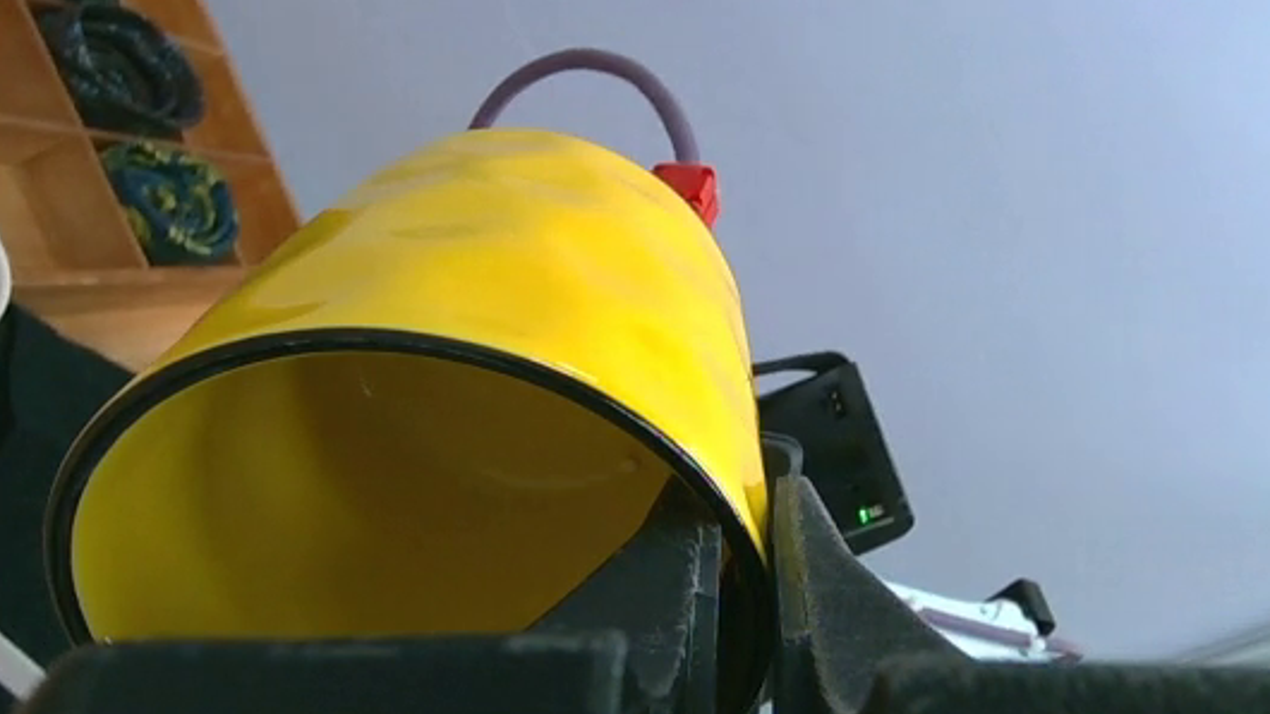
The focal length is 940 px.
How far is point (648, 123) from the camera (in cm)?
76.4
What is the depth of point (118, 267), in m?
0.519
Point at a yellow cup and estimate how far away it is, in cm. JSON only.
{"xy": [449, 396], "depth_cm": 17.1}
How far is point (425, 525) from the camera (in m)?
0.165
